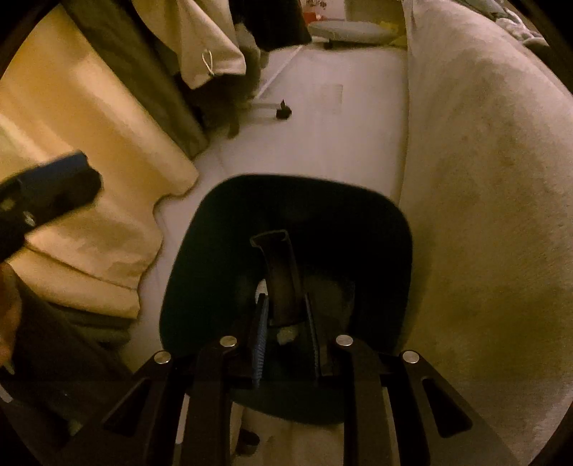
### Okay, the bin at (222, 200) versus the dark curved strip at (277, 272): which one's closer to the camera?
dark curved strip

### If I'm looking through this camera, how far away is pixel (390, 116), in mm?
550

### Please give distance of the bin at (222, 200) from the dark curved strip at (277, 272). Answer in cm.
13.3

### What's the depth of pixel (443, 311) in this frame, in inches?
4.4

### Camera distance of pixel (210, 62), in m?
0.290

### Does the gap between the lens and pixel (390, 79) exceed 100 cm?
nope

